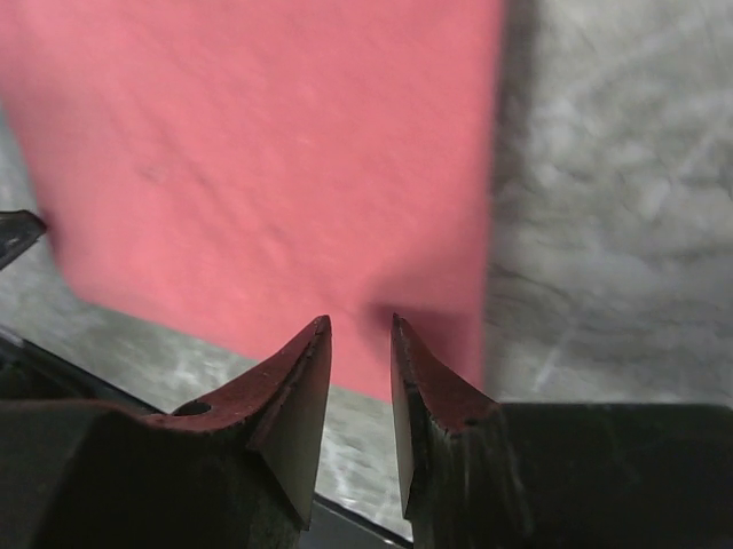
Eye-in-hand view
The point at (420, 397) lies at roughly 82 millimeters from the camera.
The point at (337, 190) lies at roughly 159 millimeters from the camera.
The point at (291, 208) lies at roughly 174 millimeters from the camera.
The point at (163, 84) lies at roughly 183 millimeters from the camera.
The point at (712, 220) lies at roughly 113 millimeters from the camera.
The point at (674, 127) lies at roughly 109 millimeters from the camera.
